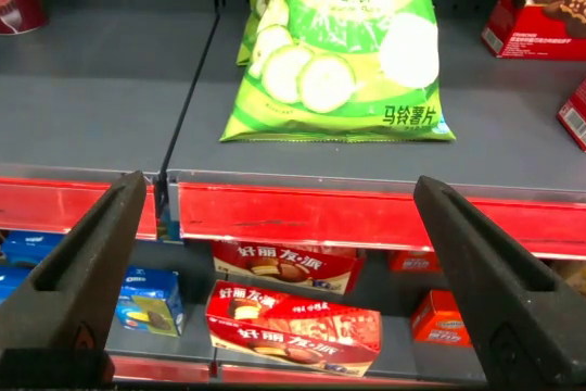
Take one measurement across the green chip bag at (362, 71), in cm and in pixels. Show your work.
Actual span ≈ 13.2 cm
Endpoints: (246, 71), (437, 71)
Span in the image = 437 - 246 = 191 px
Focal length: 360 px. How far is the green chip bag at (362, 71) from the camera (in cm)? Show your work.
Distance from the camera = focal length * actual span / span in the image = 360 * 13.2 / 191 = 24.9 cm
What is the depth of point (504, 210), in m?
0.240
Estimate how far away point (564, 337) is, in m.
0.065
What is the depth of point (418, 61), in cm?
23.9
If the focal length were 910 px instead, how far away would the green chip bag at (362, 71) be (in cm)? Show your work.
Distance from the camera = focal length * actual span / span in the image = 910 * 13.2 / 191 = 62.9 cm
